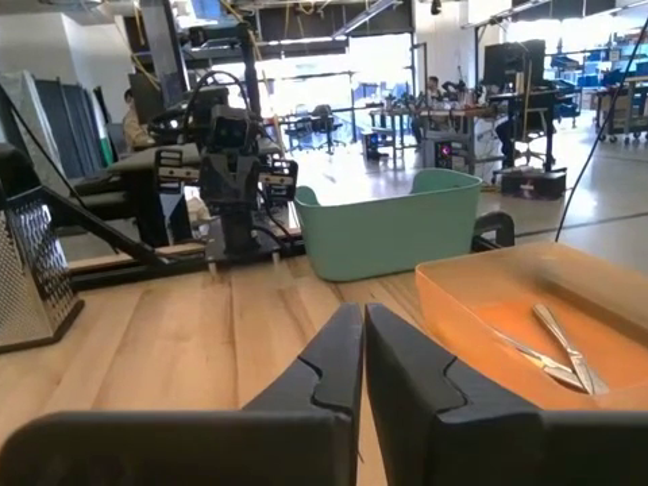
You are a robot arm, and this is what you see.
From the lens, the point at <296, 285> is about 0.64 meters away.
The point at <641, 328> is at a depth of 0.42 meters.
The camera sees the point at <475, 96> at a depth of 5.06 meters.
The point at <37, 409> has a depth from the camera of 0.41 meters.
